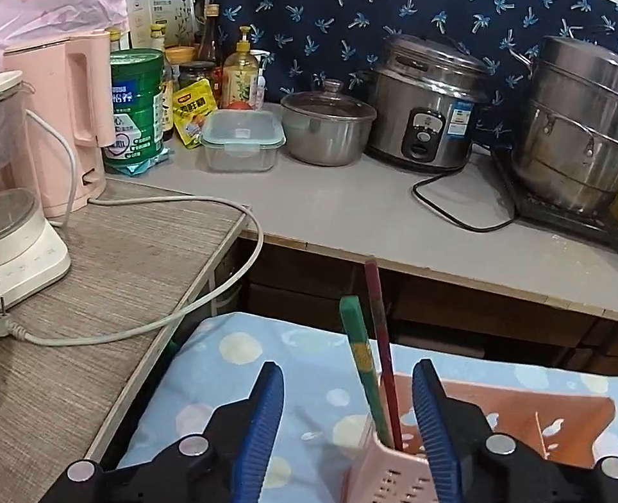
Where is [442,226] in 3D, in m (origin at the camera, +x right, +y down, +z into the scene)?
(0.216, -0.042, 0.613)

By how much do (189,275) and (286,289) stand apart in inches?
13.34

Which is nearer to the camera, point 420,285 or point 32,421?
point 32,421

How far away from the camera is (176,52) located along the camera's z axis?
0.80 metres

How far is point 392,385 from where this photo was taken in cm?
23.1

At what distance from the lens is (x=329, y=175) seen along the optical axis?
0.72 m

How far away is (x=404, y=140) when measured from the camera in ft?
2.39

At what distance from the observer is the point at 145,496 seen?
0.06 metres

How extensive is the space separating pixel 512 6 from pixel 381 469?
3.306 feet

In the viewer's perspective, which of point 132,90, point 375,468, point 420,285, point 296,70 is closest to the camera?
point 375,468

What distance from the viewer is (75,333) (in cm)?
32.3

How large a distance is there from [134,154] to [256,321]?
38.2 cm

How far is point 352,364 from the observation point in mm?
415

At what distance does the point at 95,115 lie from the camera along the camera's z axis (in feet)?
1.38

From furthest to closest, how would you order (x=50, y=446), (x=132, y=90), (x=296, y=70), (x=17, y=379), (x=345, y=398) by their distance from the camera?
(x=296, y=70) > (x=132, y=90) > (x=345, y=398) > (x=17, y=379) > (x=50, y=446)

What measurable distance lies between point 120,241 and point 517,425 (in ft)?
1.50

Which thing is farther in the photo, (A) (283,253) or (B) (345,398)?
(A) (283,253)

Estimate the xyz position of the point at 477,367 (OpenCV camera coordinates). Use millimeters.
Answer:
(197, 136, 420)

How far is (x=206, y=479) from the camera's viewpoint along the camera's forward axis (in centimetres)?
7.0

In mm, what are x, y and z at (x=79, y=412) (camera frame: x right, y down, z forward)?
(-189, 126, 260)

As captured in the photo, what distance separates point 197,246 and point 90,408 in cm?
23.3

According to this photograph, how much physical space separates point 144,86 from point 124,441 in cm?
51.7

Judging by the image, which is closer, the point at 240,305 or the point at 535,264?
the point at 535,264
